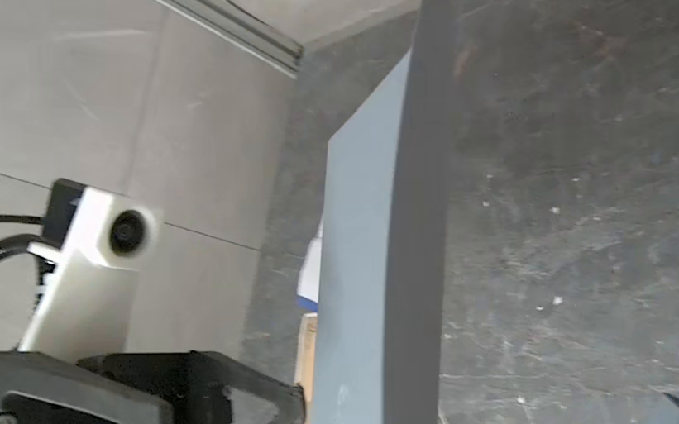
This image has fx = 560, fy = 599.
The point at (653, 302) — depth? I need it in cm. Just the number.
35.4
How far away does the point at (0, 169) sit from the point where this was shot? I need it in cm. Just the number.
68.6
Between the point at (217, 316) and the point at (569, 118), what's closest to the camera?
point at (569, 118)
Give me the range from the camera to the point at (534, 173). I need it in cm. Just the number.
46.1
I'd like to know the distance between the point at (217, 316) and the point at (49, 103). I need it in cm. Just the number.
32.8
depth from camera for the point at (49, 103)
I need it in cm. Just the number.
72.0
